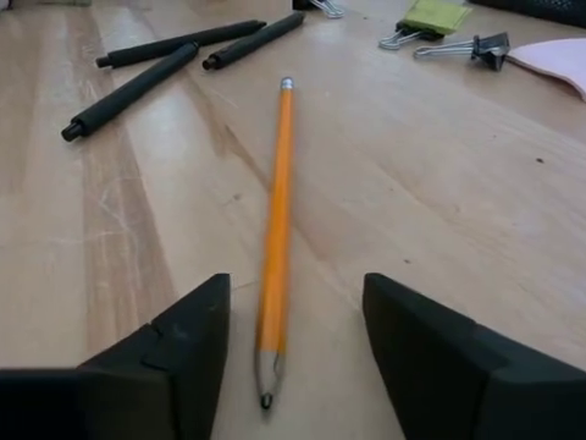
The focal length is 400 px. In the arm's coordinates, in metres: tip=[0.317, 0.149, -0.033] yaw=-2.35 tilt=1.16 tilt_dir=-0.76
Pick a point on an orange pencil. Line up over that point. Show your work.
Orange pencil: pixel (276, 232)
Where the gripper would land: (296, 299)
Offset right in the picture ≈ -0.005 m
Offset up in the picture ≈ 0.023 m
Picture right, in the arm's axes = (cos(yaw), sin(yaw)) = (cos(-2.35), sin(-2.35)) = (-0.703, -0.711)
Picture up, in the arm's axes = (-sin(yaw), cos(yaw)) = (0.711, -0.703)
Move = offset right · picture right + offset up · picture up = -0.005 · (-0.703, -0.711) + 0.023 · (0.711, -0.703) = (0.020, -0.013) m
New position = tip + move = (0.317, 0.149) + (0.020, -0.013) = (0.337, 0.136) m
Length of the move = √(0.020² + (-0.013)²) = 0.024 m
Lined up before the move (within 0.02 m)? 0.024 ≥ 0.02, so no
